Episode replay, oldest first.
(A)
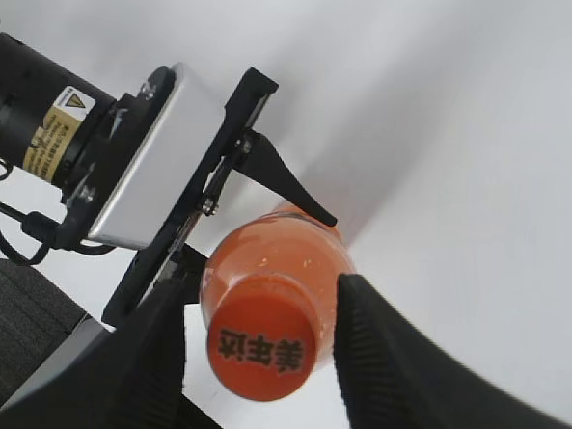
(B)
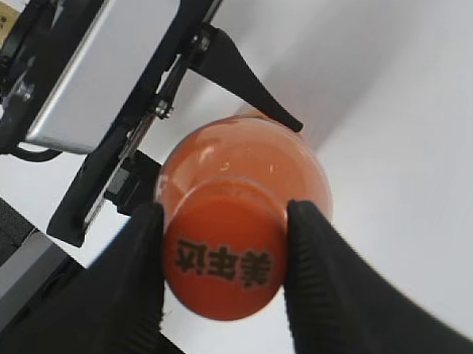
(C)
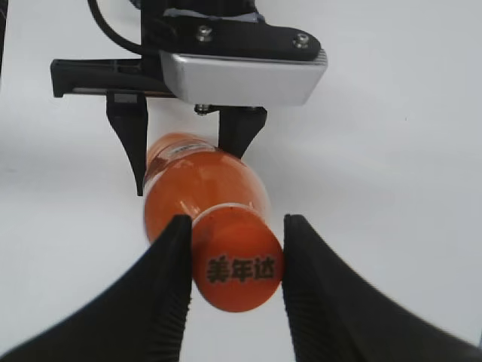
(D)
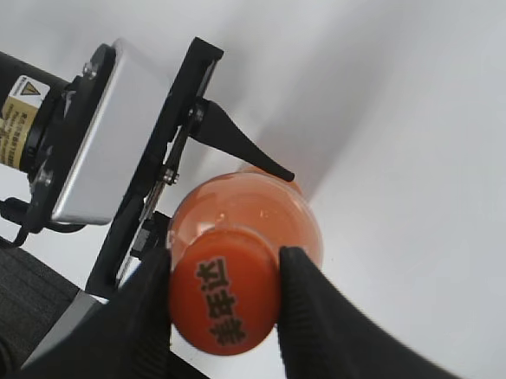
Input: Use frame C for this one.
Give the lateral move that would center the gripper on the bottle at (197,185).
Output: Left by 1.6 centimetres.
